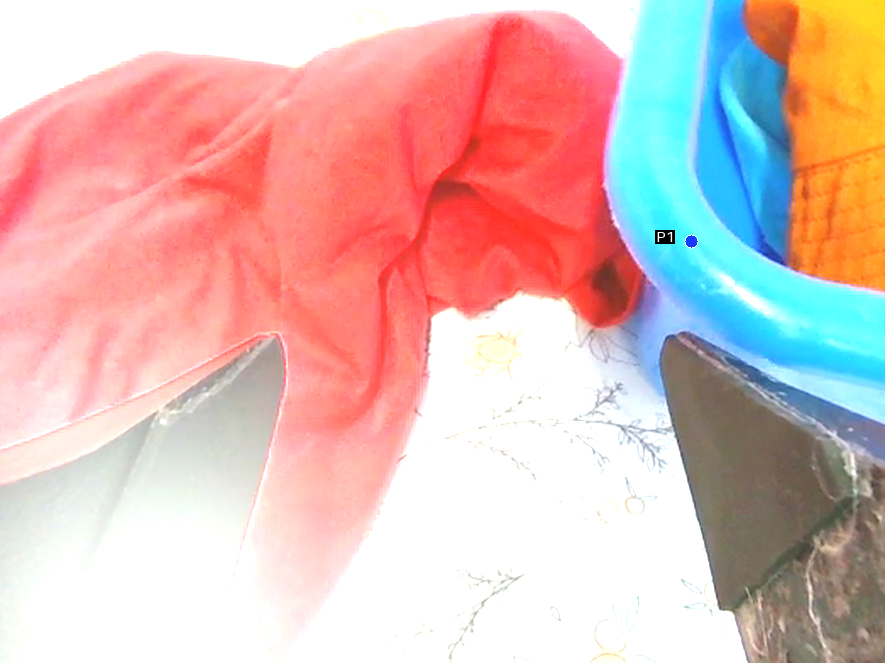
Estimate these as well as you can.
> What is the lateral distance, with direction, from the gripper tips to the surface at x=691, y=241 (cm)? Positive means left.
-4.0
